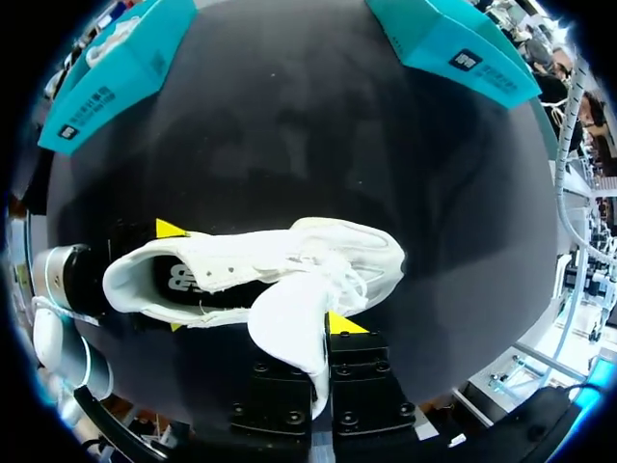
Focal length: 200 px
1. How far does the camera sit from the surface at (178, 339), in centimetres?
Approximately 21.3 centimetres.
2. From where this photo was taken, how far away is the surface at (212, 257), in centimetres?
Approximately 12.6 centimetres.
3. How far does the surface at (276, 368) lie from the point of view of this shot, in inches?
Approximately 2.7 inches.
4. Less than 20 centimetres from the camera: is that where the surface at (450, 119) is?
No.
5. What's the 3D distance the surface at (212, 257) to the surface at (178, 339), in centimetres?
Approximately 20.8 centimetres.
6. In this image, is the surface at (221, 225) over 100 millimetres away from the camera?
Yes.
